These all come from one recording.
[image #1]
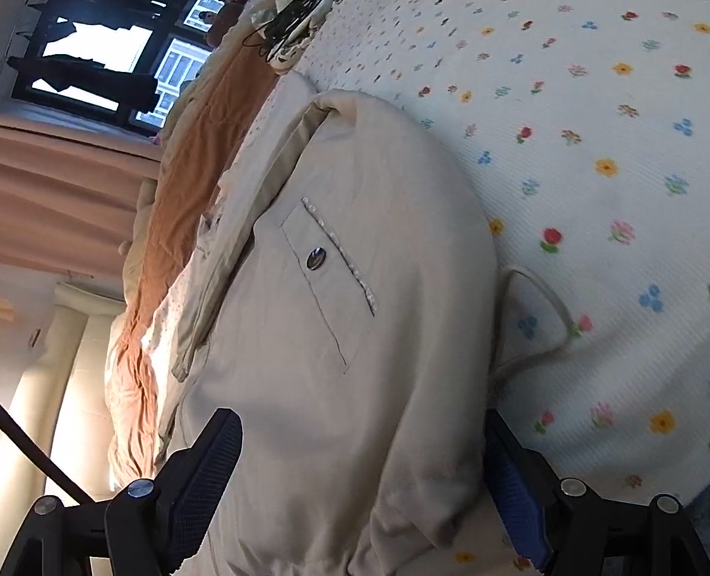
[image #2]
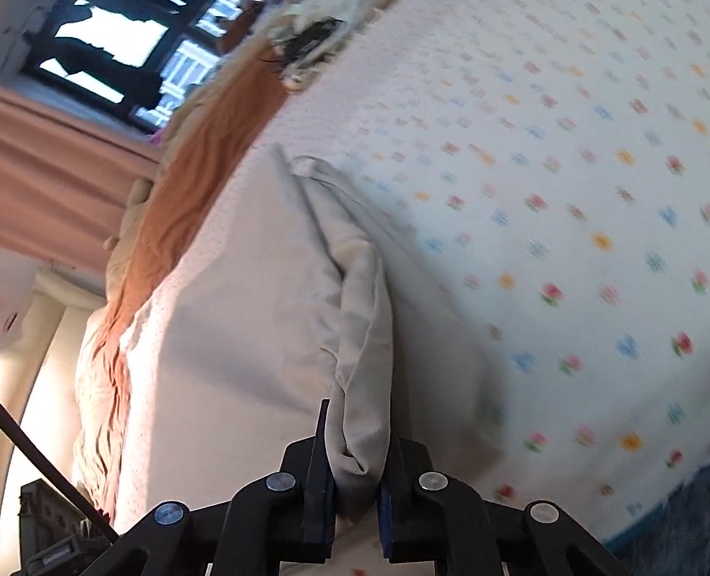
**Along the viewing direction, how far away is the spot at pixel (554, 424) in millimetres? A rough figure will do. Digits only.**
134

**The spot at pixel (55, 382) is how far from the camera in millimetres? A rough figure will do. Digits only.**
1172

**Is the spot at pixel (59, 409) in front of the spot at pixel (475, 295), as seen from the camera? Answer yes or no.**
no

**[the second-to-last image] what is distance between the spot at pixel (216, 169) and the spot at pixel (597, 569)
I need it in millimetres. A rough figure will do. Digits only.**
1105

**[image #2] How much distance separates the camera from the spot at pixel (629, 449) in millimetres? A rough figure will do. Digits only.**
113

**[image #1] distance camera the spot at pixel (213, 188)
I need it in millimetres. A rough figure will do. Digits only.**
995

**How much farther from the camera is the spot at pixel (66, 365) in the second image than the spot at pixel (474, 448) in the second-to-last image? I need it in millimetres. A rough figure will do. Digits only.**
1177

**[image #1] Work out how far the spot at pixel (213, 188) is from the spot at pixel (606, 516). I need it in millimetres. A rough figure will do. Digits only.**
1099

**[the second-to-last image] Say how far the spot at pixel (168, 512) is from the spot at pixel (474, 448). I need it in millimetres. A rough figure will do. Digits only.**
83

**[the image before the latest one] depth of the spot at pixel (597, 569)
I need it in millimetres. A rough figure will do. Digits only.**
43

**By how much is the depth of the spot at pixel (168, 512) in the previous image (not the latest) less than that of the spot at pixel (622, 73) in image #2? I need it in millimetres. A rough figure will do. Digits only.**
114

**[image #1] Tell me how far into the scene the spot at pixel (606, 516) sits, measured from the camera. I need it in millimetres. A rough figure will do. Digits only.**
56

